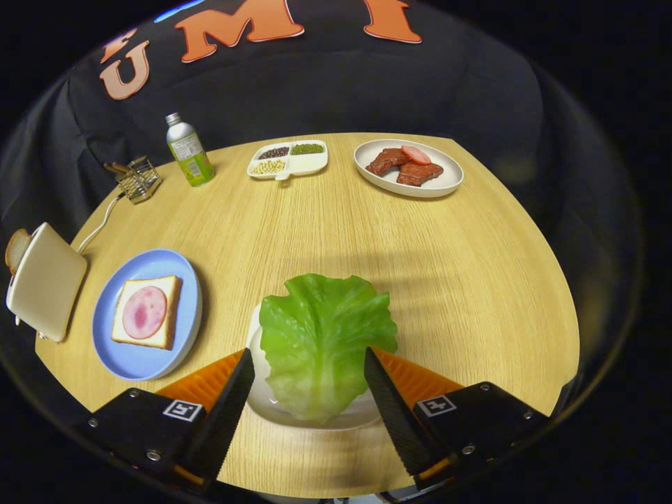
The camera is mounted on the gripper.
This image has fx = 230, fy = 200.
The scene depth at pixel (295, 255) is 0.29 m.
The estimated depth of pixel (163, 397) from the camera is 0.06 m.
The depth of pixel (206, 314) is 0.23 m.
